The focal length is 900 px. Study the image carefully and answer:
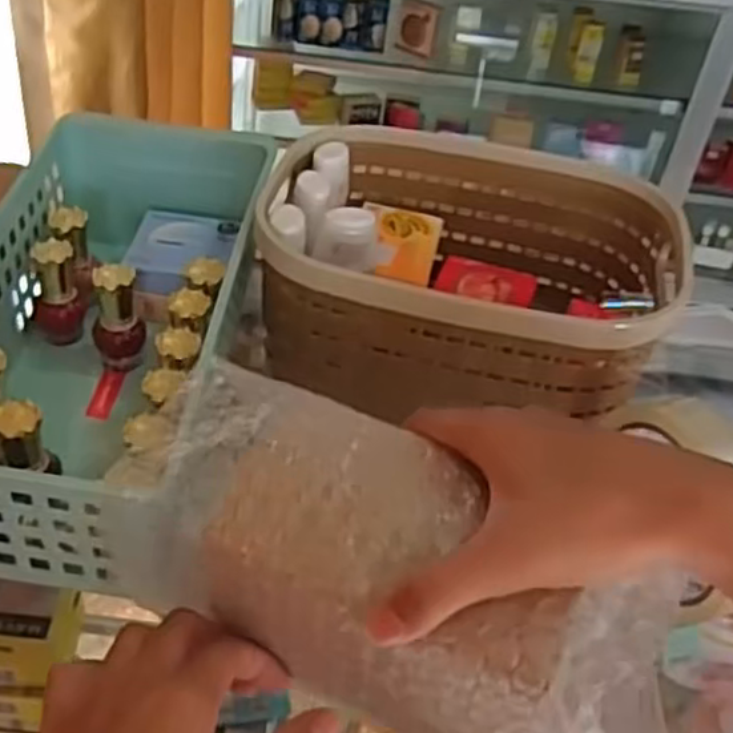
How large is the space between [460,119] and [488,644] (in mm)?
1646

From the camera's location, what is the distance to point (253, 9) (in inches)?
81.96

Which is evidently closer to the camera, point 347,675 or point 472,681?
point 472,681

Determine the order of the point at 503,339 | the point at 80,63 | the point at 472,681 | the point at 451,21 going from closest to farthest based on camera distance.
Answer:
1. the point at 472,681
2. the point at 503,339
3. the point at 80,63
4. the point at 451,21

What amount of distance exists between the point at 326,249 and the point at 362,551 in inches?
8.00

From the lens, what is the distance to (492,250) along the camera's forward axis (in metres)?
0.576

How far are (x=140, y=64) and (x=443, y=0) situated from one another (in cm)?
83.0

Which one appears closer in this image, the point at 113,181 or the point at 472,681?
the point at 472,681

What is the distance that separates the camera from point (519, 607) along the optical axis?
307mm

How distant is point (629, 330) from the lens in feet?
1.407

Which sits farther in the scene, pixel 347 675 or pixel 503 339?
pixel 503 339

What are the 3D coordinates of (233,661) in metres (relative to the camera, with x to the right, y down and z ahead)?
(-0.050, 0.111, 0.334)

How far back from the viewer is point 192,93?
1.430m

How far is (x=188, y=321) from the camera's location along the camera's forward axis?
0.458 m

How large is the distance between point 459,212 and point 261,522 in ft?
0.979

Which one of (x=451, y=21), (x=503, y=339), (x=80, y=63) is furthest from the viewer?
(x=451, y=21)

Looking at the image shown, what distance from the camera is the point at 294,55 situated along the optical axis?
1.848 meters

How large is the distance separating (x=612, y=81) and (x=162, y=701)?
5.713ft

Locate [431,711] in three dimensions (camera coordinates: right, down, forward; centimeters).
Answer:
(2.4, 12.7, 33.3)

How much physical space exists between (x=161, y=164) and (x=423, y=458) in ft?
0.980

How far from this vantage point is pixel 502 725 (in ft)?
1.045

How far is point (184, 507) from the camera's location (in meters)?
0.333

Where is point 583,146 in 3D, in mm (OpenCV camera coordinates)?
(426, -434, 1852)
